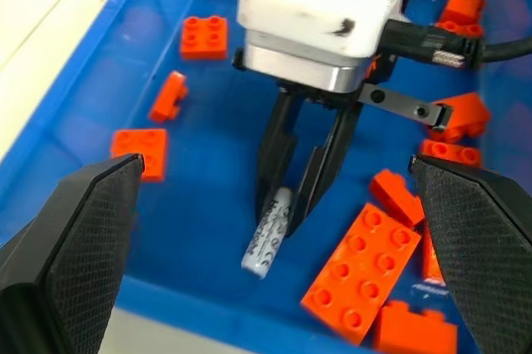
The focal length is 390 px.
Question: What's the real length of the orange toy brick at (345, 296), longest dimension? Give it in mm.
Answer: 59 millimetres.

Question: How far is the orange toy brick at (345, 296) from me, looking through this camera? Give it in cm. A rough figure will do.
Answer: 17 centimetres.

